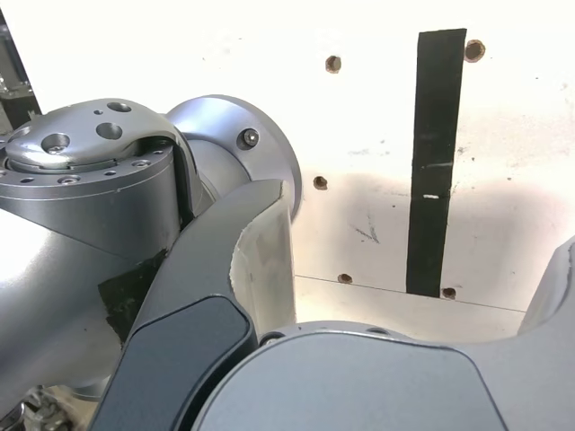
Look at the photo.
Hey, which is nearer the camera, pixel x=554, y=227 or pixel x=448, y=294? Pixel x=554, y=227, by the look of it.
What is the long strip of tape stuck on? The tape is stuck on the flat board with small holes in it.
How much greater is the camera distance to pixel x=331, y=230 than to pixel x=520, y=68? Pixel x=331, y=230 is farther by 73 mm.
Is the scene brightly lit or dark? Brightly lit
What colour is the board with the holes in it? White or off-white
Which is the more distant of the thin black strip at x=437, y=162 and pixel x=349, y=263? Pixel x=349, y=263, I'd say.
